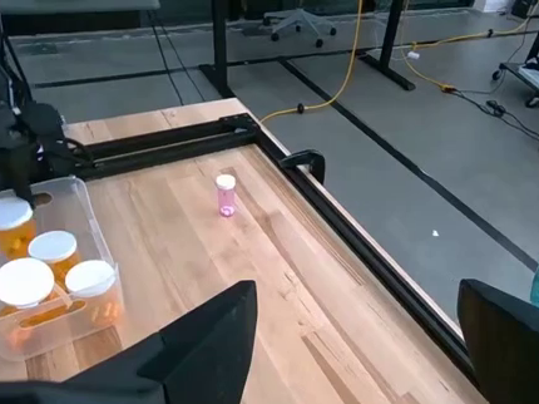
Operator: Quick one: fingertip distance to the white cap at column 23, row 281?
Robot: 15.6 in
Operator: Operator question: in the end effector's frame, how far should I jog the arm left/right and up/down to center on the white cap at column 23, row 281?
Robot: 11.5 in to the left / 4.9 in down
